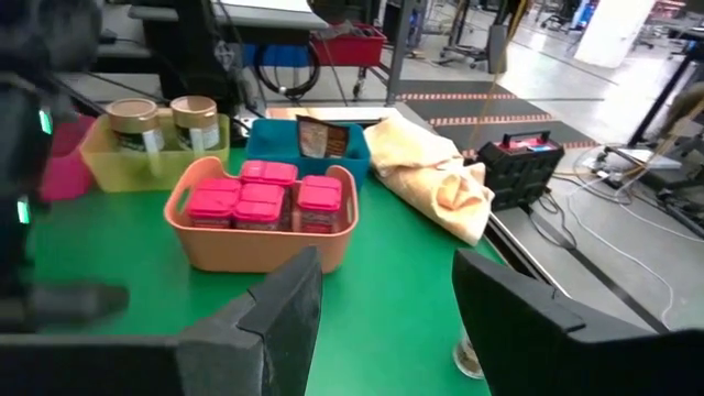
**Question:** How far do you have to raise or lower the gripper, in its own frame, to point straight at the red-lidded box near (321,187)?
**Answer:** down 81 millimetres

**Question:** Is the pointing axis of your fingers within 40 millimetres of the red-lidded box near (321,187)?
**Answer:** no

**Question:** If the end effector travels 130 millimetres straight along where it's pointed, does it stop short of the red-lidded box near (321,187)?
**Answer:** yes

